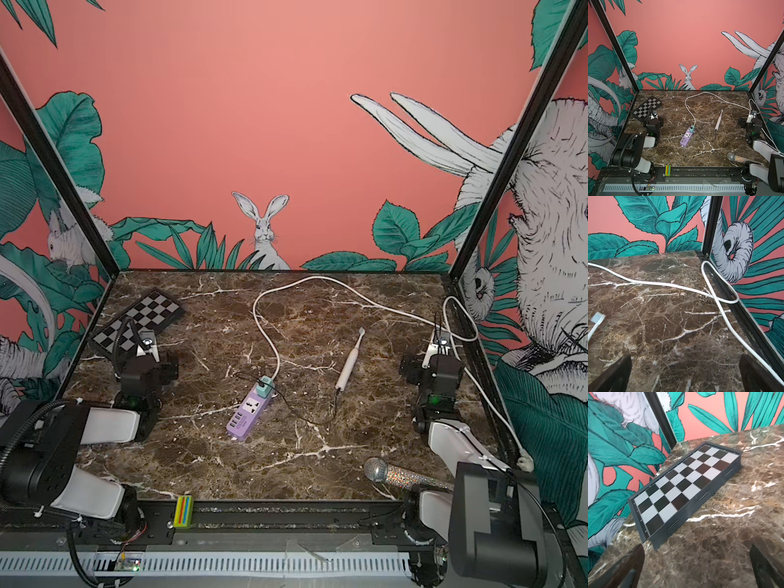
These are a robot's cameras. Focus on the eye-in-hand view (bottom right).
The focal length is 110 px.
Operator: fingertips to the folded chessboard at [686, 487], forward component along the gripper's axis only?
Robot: Still 0.137 meters.
